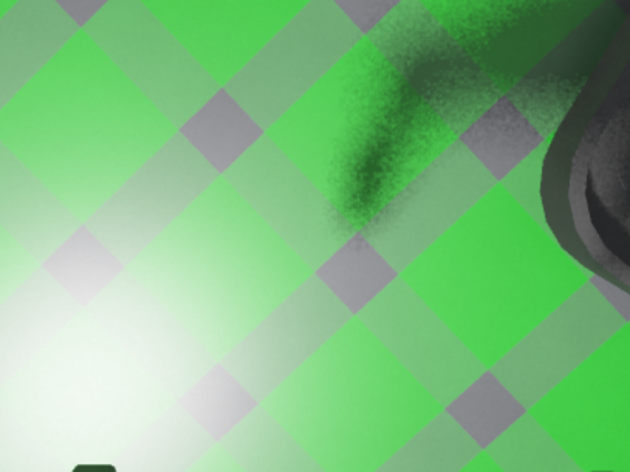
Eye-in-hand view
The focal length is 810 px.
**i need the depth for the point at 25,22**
23.6 centimetres

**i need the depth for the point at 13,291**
24.3 centimetres

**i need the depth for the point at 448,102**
24.1 centimetres

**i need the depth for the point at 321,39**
23.8 centimetres

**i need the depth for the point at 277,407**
24.8 centimetres

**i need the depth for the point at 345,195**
24.2 centimetres

